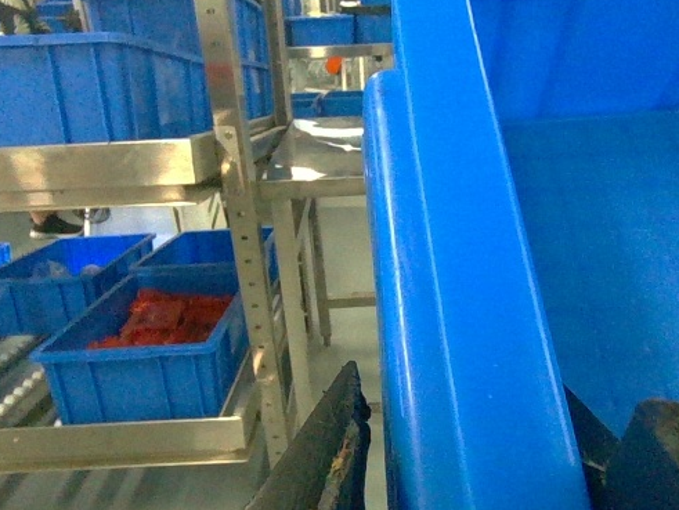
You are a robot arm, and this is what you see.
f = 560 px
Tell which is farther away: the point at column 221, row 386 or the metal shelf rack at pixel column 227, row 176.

The point at column 221, row 386.

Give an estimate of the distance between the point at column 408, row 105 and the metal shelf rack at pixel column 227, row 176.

939 mm.

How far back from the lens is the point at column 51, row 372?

1144 mm.

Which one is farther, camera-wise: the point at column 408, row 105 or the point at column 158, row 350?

The point at column 158, row 350.

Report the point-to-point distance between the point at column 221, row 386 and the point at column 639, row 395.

1060 mm.

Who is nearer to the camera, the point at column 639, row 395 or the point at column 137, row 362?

The point at column 639, row 395.

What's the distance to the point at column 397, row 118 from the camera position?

94 mm.

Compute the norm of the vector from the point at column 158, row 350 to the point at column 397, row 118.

1121 mm.

